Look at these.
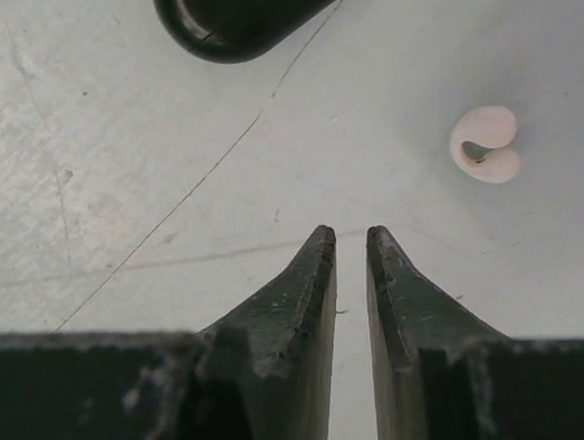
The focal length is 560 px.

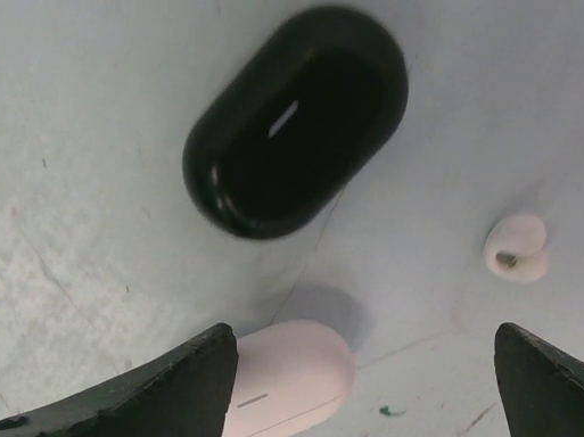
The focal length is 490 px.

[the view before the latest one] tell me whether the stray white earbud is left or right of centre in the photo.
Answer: right
